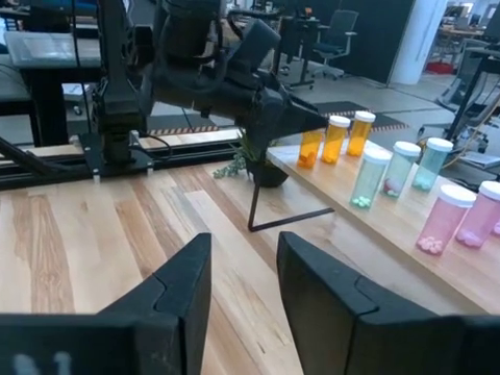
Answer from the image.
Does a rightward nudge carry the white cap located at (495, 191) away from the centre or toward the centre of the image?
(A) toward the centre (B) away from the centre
B
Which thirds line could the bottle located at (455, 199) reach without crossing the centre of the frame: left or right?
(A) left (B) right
B
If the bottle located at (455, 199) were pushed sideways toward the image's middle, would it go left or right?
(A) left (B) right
A
